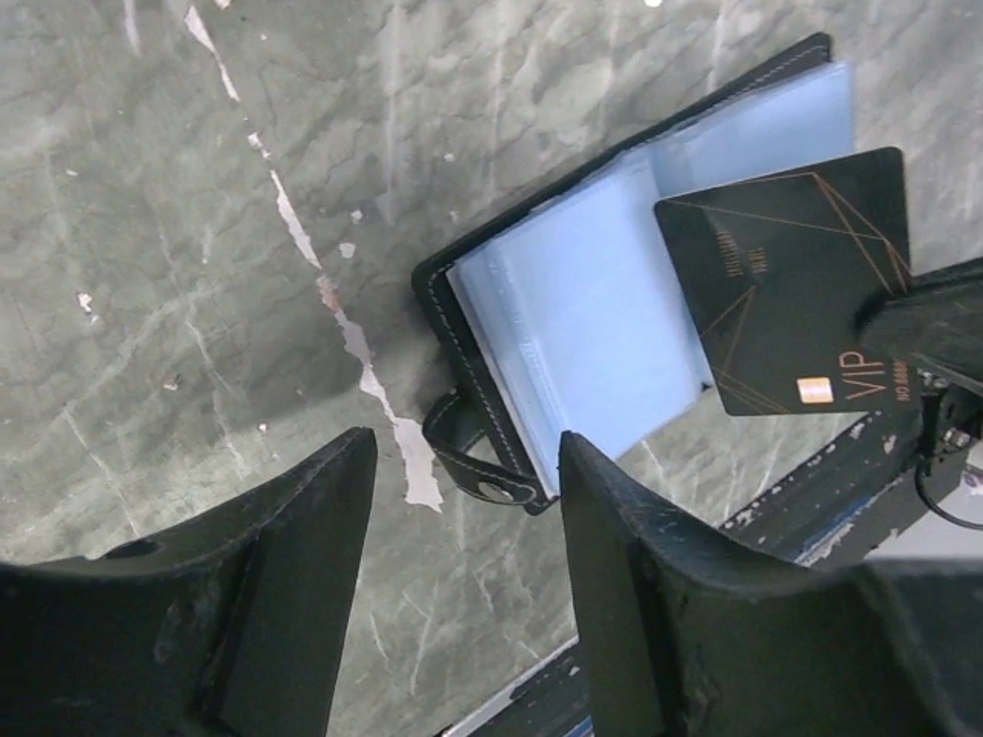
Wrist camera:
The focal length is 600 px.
[INFO] gripper advance to level with the card holder @ (472, 413): 2.9 cm
[INFO] lateral correction for the card holder @ (472, 413): 0.7 cm left
[INFO] the dark card distance from fingertips: 8.7 cm
